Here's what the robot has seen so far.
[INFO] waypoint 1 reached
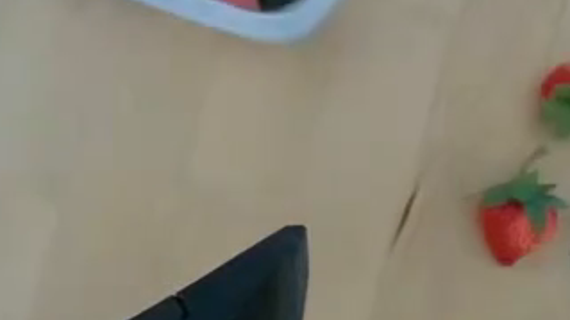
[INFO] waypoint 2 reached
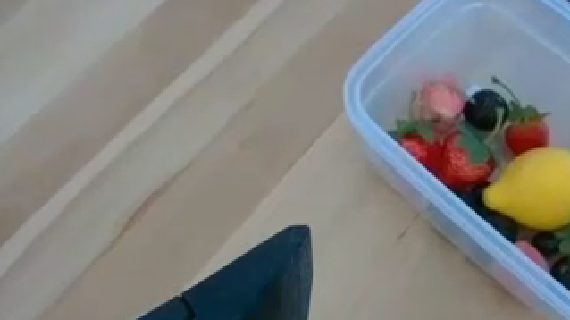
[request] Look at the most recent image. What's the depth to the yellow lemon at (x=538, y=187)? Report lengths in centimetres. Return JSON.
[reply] {"result_cm": 28.5}
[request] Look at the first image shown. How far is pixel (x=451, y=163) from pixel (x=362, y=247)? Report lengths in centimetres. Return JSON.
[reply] {"result_cm": 5.5}
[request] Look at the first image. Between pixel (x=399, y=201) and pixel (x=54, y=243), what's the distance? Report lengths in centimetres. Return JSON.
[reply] {"result_cm": 15.1}
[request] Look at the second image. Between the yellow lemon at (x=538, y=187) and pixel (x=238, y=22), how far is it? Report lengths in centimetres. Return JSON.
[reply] {"result_cm": 21.4}
